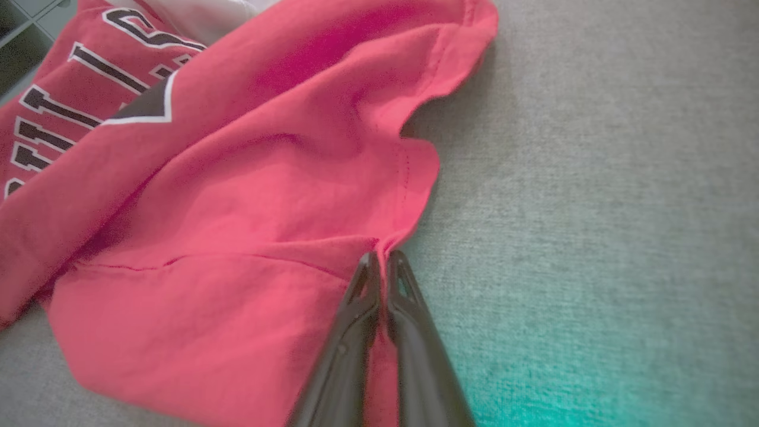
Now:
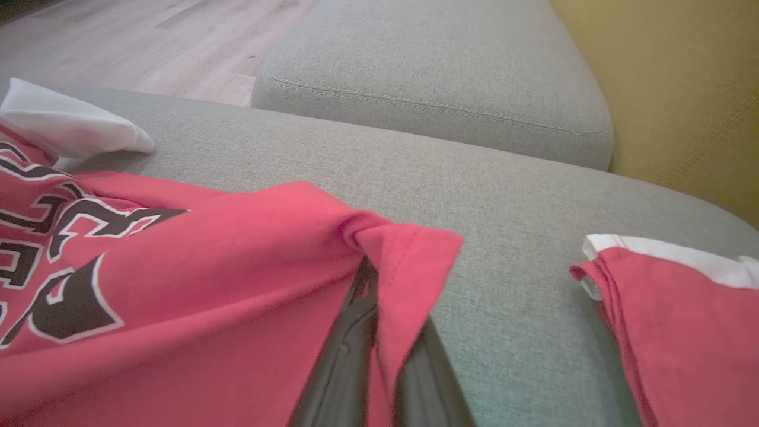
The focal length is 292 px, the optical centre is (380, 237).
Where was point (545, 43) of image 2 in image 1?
out of view
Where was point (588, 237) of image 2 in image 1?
out of view
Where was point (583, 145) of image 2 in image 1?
out of view
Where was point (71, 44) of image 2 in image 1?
hidden
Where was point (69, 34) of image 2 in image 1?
hidden
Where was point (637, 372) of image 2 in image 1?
out of view
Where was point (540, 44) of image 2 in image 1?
out of view
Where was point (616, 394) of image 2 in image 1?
out of view
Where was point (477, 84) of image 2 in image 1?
out of view
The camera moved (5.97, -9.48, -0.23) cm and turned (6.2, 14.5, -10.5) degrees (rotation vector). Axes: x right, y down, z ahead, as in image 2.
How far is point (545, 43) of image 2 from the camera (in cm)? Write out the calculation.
Same point in image 1: out of view, so can't triangulate
Depth: about 48.5 cm
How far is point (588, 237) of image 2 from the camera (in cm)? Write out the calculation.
Same point in image 1: out of view, so can't triangulate
Depth: about 17.0 cm
